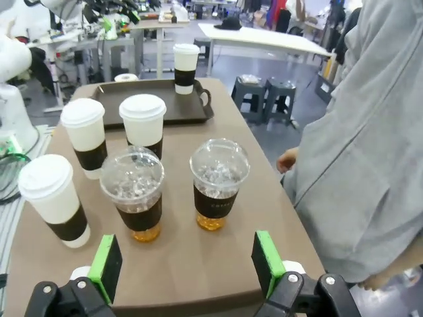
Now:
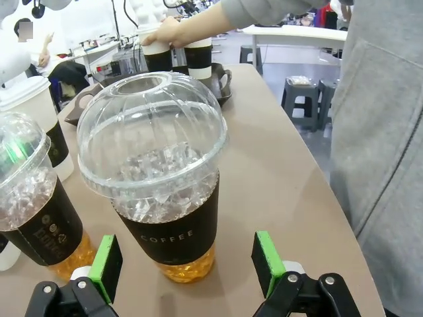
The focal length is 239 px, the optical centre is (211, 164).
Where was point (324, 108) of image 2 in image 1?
[269, 104]
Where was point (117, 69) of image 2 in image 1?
[80, 58]
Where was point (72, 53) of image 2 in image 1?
[37, 39]
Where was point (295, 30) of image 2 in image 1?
[251, 35]
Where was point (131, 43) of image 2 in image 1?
[94, 33]
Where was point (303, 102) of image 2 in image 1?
[250, 97]
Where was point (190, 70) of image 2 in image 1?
[177, 86]
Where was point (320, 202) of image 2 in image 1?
[274, 189]
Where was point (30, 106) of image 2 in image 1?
[95, 127]
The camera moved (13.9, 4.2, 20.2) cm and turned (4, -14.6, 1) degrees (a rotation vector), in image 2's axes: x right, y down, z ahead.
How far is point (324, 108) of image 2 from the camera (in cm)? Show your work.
Match in image 1: (269, 104)
Lens distortion: too large to triangulate
Estimated depth ≈ 191.1 cm
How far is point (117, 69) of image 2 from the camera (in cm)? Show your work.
Match in image 1: (80, 58)
Lens distortion: too large to triangulate
Estimated depth ≈ 210.8 cm
